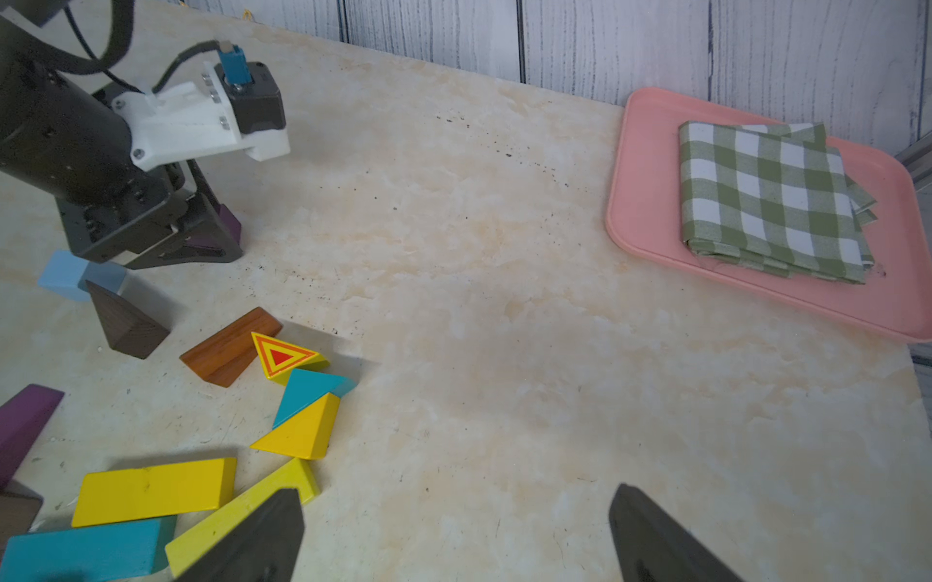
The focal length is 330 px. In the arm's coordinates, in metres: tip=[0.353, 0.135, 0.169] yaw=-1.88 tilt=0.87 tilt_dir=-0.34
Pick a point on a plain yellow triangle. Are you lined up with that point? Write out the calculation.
Plain yellow triangle: at (302, 428)
Spot straight below the gripper: (453, 475)
Offset right in the picture ~ -0.103 m
Offset up in the picture ~ 0.026 m
Picture right, in the arm's axes = (cos(yaw), sin(yaw)) = (cos(-1.88), sin(-1.88)) = (-0.304, -0.953)
Picture up, in the arm's axes = (-sin(yaw), cos(yaw)) = (0.953, -0.304)
Move = offset right * picture right + offset up * picture up = -0.103 * (-0.304, -0.953) + 0.026 * (0.953, -0.304) = (0.056, 0.090) m
Goal = tip + move = (0.353, 0.135) + (0.056, 0.090) = (0.409, 0.225) m
Distance to move = sqrt(0.056**2 + 0.090**2) = 0.106 m
Lined up (within 0.02 m)? 0.106 >= 0.02, so no
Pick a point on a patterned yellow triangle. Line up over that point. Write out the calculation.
Patterned yellow triangle: at (281, 356)
Spot straight below the gripper: (453, 475)
Offset right in the picture ~ -0.125 m
Offset up in the picture ~ 0.072 m
Picture right, in the arm's axes = (cos(yaw), sin(yaw)) = (cos(-1.88), sin(-1.88)) = (-0.304, -0.953)
Picture up, in the arm's axes = (-sin(yaw), cos(yaw)) = (0.953, -0.304)
Move = offset right * picture right + offset up * picture up = -0.125 * (-0.304, -0.953) + 0.072 * (0.953, -0.304) = (0.107, 0.097) m
Goal = tip + move = (0.353, 0.135) + (0.107, 0.097) = (0.460, 0.232) m
Distance to move = sqrt(0.107**2 + 0.097**2) = 0.144 m
Lined up already (within 0.02 m)? 0.144 >= 0.02, so no
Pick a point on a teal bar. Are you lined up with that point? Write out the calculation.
Teal bar: at (86, 555)
Spot straight below the gripper: (453, 475)
Offset right in the picture ~ -0.231 m
Offset up in the picture ~ -0.043 m
Picture right, in the arm's axes = (cos(yaw), sin(yaw)) = (cos(-1.88), sin(-1.88)) = (-0.304, -0.953)
Picture up, in the arm's axes = (-sin(yaw), cos(yaw)) = (0.953, -0.304)
Move = offset right * picture right + offset up * picture up = -0.231 * (-0.304, -0.953) + (-0.043) * (0.953, -0.304) = (0.029, 0.233) m
Goal = tip + move = (0.353, 0.135) + (0.029, 0.233) = (0.382, 0.368) m
Distance to move = sqrt(0.029**2 + 0.233**2) = 0.235 m
Lined up (within 0.02 m)? 0.235 >= 0.02, so no
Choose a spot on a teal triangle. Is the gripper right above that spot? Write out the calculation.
Teal triangle: at (307, 390)
Spot straight below the gripper: (453, 475)
Offset right in the picture ~ -0.103 m
Offset up in the picture ~ 0.050 m
Picture right, in the arm's axes = (cos(yaw), sin(yaw)) = (cos(-1.88), sin(-1.88)) = (-0.304, -0.953)
Picture up, in the arm's axes = (-sin(yaw), cos(yaw)) = (0.953, -0.304)
Move = offset right * picture right + offset up * picture up = -0.103 * (-0.304, -0.953) + 0.050 * (0.953, -0.304) = (0.079, 0.083) m
Goal = tip + move = (0.353, 0.135) + (0.079, 0.083) = (0.432, 0.218) m
Distance to move = sqrt(0.079**2 + 0.083**2) = 0.115 m
Lined up (within 0.02 m)? 0.115 >= 0.02, so no
